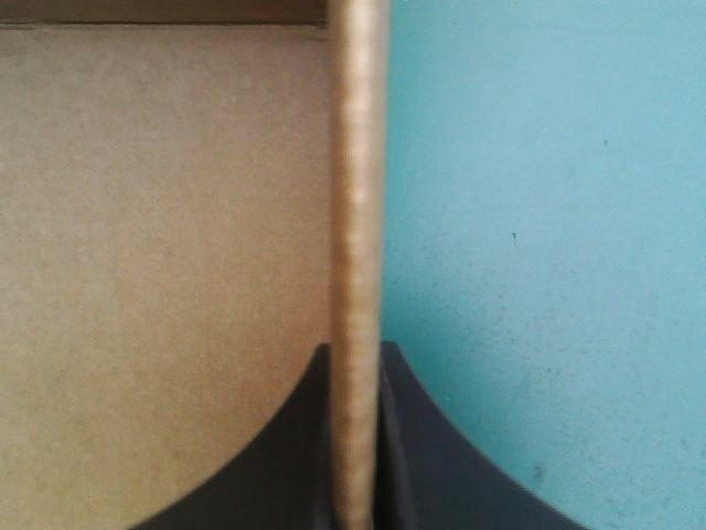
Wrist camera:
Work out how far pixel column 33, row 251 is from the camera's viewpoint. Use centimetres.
It's roughly 17.7 centimeters from the lens.
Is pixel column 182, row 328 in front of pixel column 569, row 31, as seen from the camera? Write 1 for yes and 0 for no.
1
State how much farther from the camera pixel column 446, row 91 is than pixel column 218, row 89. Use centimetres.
Estimated 23.7 centimeters.
